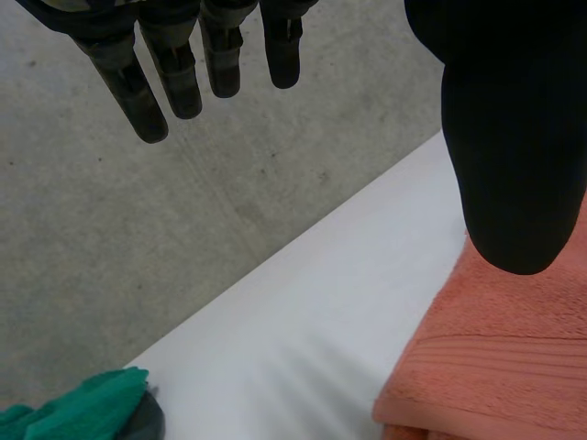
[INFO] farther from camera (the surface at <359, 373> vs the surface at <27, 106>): surface at <27, 106>
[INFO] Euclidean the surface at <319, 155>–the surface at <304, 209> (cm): 12.0
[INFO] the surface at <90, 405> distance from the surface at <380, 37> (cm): 86.2
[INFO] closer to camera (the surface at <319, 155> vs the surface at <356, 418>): surface at <356, 418>
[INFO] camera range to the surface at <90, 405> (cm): 38.8
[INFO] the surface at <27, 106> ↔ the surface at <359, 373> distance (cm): 62.3
